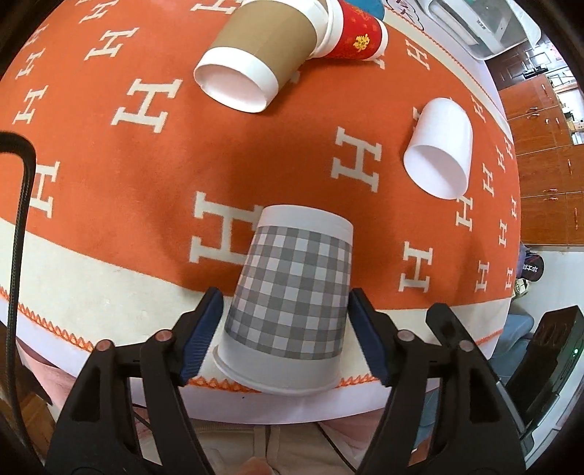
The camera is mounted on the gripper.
**Question:** how wide the grey checked paper cup at pixel (280, 344) is? Answer in cm. A rough figure will do. Tell me briefly.
**Answer:** I'd put it at 5 centimetres.

**Question:** How far from the camera would you say the white cup at pixel (438, 154) is? Answer in cm. A rough figure will do. Tell me briefly.
**Answer:** I'd say 14 centimetres.

**Question:** From the camera, how far is the orange H-patterned cloth at pixel (157, 180)? Answer in cm. A rough figure will do. Tell me briefly.
**Answer:** Its depth is about 13 centimetres.

**Question:** How far away does the grey checked paper cup at pixel (280, 344) sit from the point where this was shot? Answer in cm. A rough figure will do. Tell me briefly.
**Answer:** Approximately 8 centimetres.

